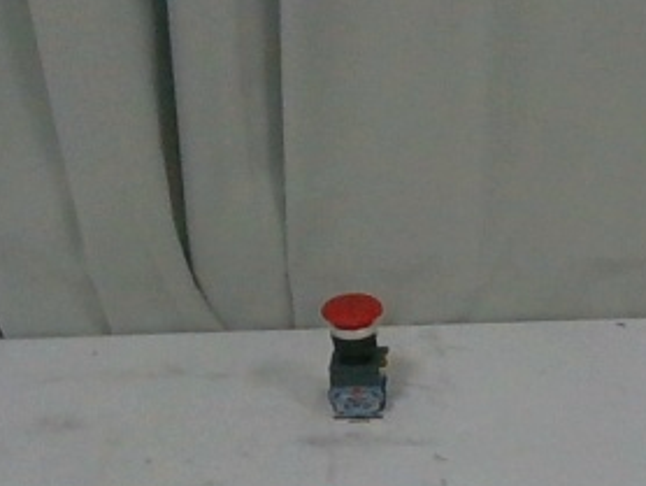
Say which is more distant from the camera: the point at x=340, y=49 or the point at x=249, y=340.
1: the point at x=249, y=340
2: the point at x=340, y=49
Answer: 1
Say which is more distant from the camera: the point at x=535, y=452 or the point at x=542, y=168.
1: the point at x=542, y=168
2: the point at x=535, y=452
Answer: 1
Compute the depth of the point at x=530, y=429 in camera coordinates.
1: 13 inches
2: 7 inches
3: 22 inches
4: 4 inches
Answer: 3
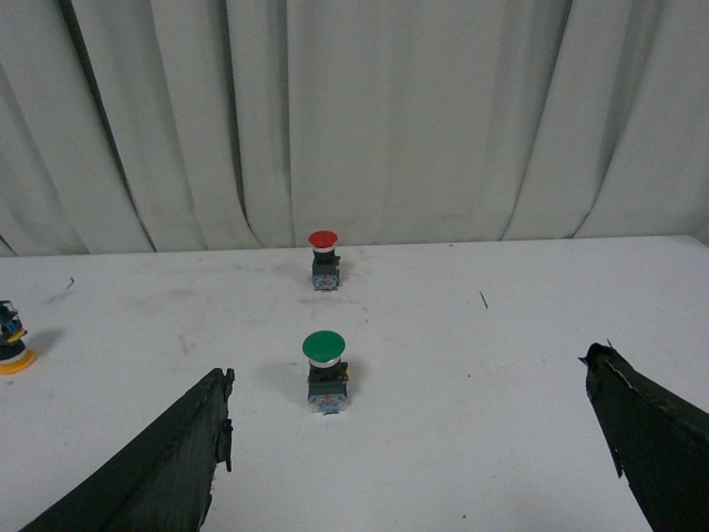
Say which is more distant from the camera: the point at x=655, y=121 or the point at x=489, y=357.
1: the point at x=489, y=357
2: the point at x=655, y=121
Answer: 2
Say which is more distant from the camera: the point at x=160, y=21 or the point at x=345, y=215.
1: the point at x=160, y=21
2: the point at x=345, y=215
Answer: 2
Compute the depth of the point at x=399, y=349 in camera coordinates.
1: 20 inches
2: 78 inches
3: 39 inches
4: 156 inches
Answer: 1
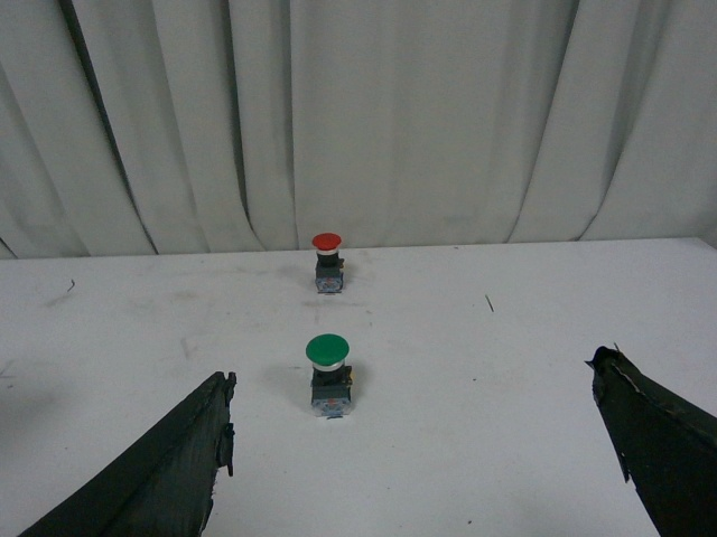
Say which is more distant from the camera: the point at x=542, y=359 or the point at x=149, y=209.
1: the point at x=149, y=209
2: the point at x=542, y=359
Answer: 1
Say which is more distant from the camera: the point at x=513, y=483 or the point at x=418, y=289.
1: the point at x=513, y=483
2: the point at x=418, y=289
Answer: 2
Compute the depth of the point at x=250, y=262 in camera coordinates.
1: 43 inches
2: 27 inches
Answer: 2
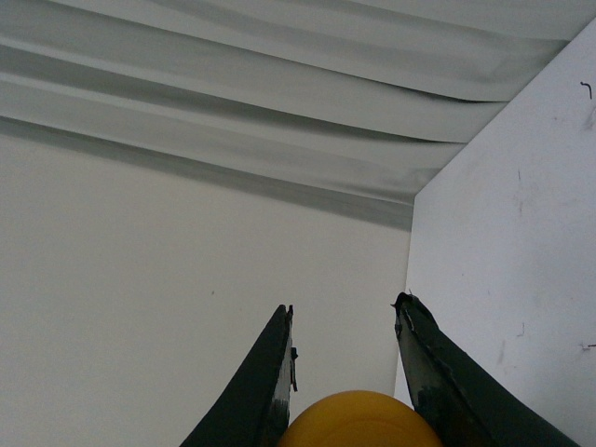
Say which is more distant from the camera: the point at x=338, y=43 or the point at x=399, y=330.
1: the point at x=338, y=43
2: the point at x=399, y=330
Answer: 1
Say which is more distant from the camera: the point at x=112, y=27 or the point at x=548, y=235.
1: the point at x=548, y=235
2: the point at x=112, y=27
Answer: 2
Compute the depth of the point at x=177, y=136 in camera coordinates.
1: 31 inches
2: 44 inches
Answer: 1
